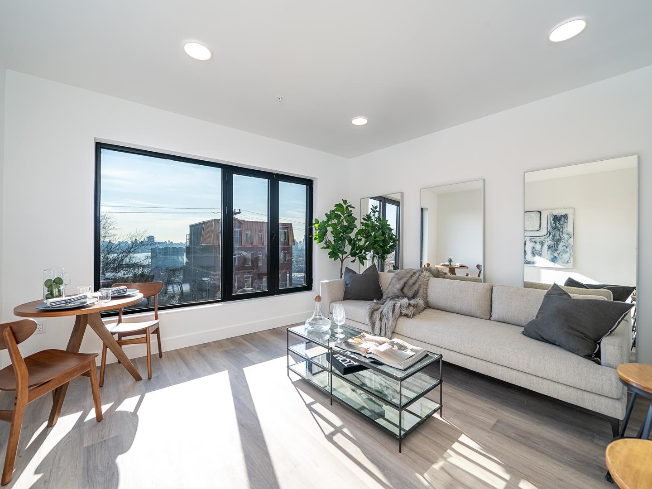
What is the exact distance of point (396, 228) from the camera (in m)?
4.19

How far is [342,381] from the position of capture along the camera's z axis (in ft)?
7.50

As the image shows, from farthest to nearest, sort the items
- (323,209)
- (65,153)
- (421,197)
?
(323,209) → (421,197) → (65,153)

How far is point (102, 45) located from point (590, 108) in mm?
4034

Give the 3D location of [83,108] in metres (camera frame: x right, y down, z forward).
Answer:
(-2.29, -1.29, 2.68)

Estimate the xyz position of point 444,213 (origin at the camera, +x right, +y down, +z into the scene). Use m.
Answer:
(1.47, -0.38, 3.56)

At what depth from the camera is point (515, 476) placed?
1.51m

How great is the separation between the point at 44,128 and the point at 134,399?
246 centimetres

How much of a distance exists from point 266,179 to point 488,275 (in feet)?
10.2

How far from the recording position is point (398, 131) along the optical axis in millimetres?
3670

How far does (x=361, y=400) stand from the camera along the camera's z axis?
81.7 inches

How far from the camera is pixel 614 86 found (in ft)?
8.05

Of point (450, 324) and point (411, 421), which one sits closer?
point (411, 421)

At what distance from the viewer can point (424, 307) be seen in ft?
10.3

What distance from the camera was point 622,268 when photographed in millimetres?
2404

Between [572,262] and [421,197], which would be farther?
[421,197]

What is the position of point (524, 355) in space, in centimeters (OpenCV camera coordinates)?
(142, 80, 206)

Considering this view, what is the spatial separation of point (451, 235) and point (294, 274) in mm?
2302

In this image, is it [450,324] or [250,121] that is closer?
[450,324]

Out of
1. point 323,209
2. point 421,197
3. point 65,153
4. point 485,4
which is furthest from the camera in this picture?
point 323,209

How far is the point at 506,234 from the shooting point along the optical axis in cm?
308

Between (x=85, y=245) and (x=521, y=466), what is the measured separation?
3.74 m

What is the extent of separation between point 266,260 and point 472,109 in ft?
10.2
